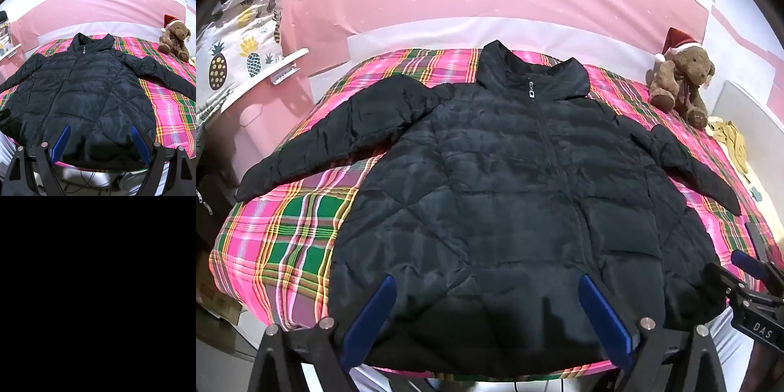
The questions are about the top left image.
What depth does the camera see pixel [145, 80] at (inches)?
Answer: 13.2 in
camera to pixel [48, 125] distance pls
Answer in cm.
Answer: 17.9 cm
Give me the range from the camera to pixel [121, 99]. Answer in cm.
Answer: 23.2 cm
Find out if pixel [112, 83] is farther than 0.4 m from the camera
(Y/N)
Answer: N
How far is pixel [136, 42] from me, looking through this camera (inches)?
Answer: 26.5 in
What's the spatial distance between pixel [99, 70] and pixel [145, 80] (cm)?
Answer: 18.6 cm
